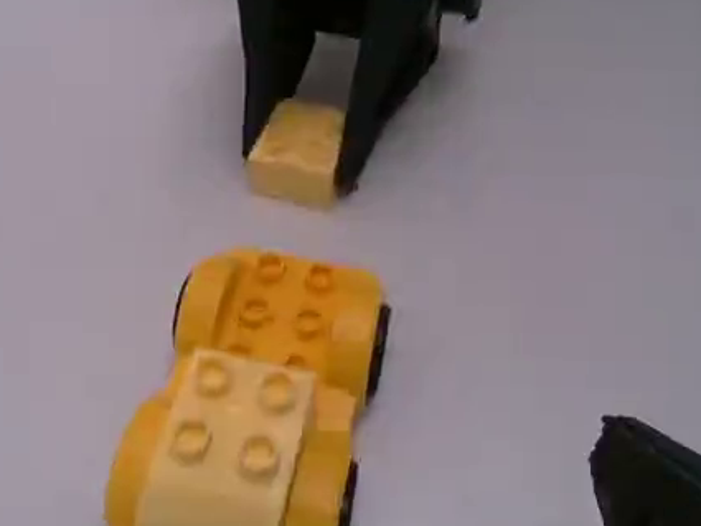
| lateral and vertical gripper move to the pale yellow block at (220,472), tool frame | Left by 1 centimeter, then down by 4 centimeters. |
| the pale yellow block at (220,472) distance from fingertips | 6 centimeters. |
